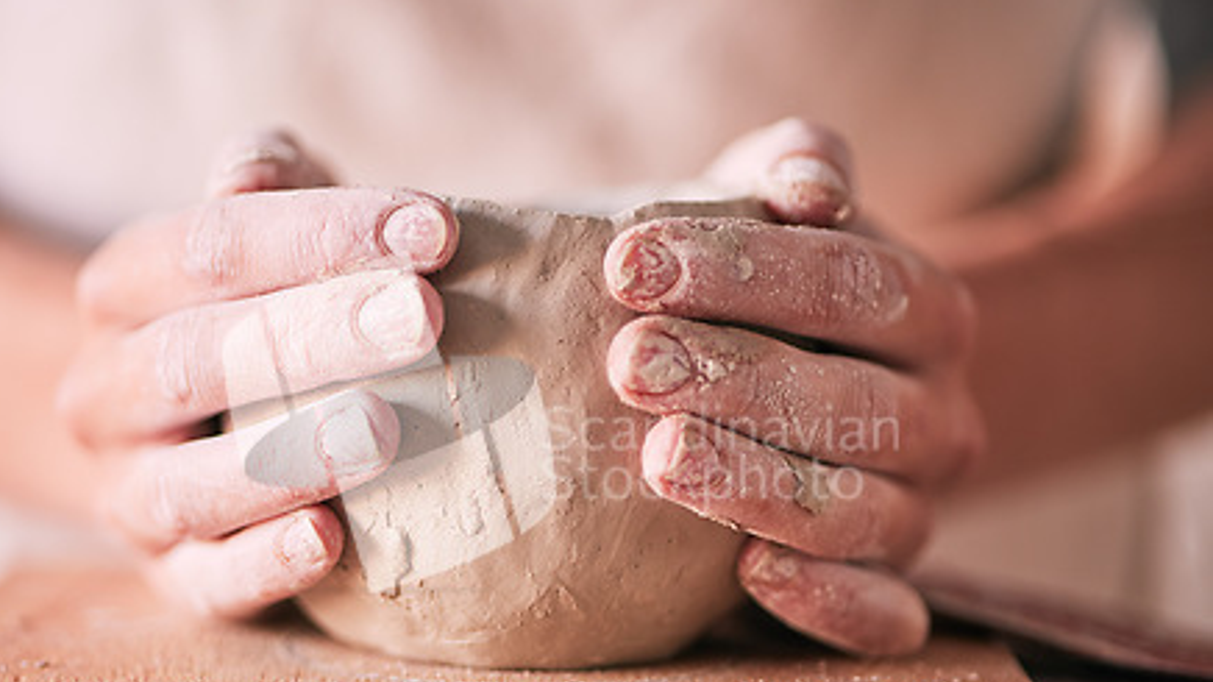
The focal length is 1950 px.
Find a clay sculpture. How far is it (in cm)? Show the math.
Position in the image: (527, 474)
Endpoints: (510, 663), (543, 212)
Apparent span = sqrt((543 - 510)^2 + (663 - 212)^2) = 452 px
Actual span: about 8.2 cm
Depth = focal length * actual span / apparent span = 1950 * 8.2 / 452 = 35.4 cm
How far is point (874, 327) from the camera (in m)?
0.37
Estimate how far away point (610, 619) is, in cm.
36.2
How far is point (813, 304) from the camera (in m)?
0.36
